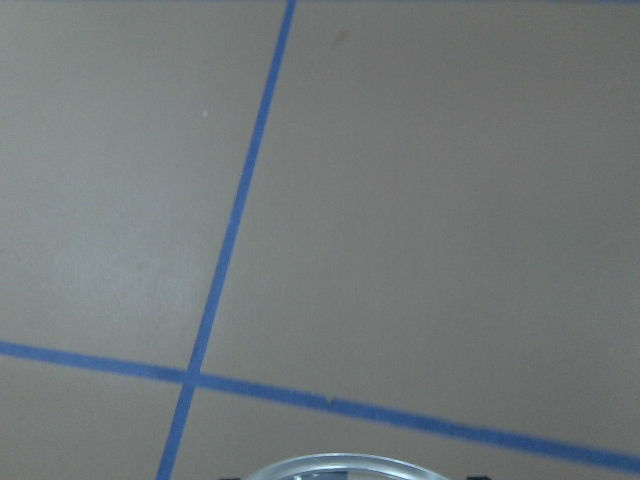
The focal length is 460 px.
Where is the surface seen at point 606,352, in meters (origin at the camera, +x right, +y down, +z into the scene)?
(0.191, 0.074, 0.308)

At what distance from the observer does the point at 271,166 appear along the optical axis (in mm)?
401

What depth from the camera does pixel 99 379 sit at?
345 millimetres

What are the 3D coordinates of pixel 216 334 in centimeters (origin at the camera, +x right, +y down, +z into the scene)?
(-7.8, 6.9, 34.8)

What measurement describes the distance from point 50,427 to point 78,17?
1.408 feet

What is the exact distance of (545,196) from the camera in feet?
1.18

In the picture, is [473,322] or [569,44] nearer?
[473,322]

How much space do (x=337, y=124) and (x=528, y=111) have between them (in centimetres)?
16.1

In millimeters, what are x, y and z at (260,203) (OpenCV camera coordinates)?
(-50, -32, 388)

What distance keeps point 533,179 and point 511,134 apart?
45 millimetres

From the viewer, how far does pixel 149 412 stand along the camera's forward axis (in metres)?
0.33

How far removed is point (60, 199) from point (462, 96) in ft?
1.21

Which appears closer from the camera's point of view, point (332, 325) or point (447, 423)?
point (447, 423)

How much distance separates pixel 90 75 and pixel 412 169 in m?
0.34

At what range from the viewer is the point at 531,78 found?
40.3cm

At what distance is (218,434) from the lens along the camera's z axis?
1.044 feet

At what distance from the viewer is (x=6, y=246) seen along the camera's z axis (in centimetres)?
40.4

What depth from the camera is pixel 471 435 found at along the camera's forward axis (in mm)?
298

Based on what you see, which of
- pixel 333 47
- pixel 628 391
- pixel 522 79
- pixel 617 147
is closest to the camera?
pixel 628 391

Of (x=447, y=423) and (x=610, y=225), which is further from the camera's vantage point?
(x=610, y=225)

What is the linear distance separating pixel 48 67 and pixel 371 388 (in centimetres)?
46.2

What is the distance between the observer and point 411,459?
297 millimetres

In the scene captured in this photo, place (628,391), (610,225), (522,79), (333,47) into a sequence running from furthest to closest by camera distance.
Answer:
(333,47) > (522,79) > (610,225) > (628,391)
